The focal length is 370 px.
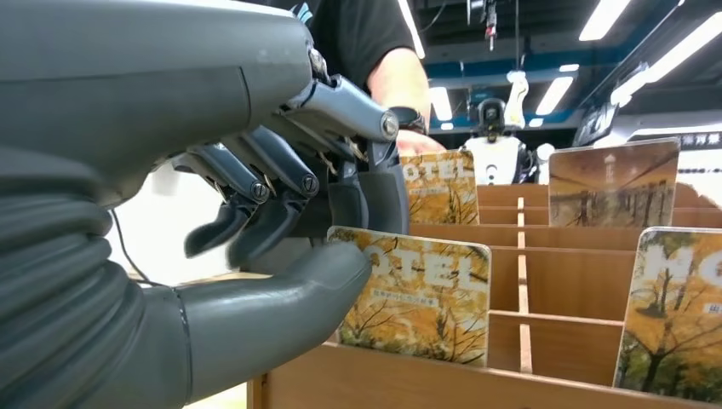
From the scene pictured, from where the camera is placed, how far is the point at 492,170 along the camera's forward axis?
1.428 meters

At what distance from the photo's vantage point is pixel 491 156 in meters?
1.429

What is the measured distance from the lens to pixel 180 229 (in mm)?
544
